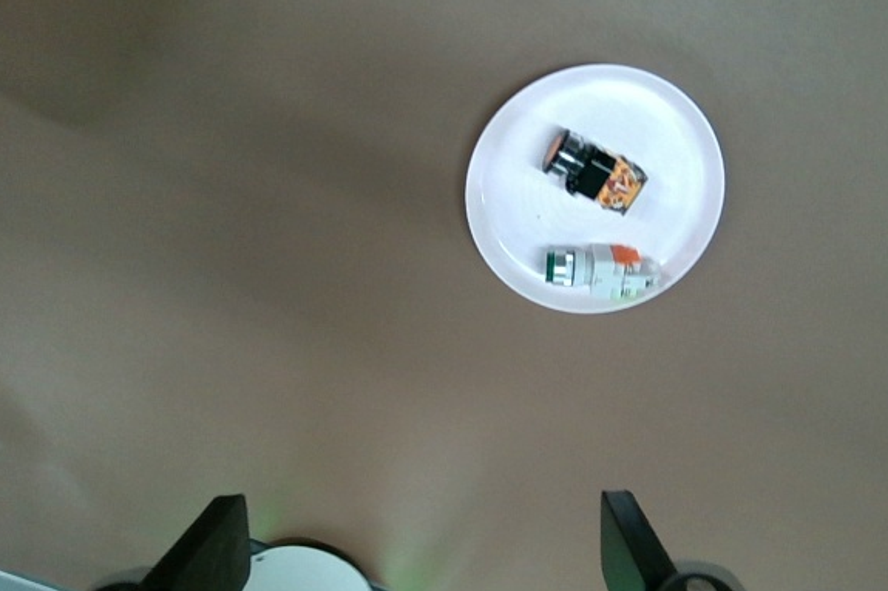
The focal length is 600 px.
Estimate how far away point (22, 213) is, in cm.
50.4
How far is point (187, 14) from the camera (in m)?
0.425
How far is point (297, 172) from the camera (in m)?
0.465
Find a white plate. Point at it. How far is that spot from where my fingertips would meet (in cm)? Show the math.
Where the fingertips would meet: pixel (424, 503), depth ≈ 16.4 cm
White plate: pixel (633, 113), depth ≈ 41.7 cm
Forward = object depth - fingertip depth = 41.7 - 16.4 = 25.3 cm
Right of the fingertips ≈ 13.0 cm
Down from the fingertips ≈ -18.1 cm
Distance = √(forward² + right² + down²) = √(25.3² + 13.0² + (-18.1)²) = 33.7 cm
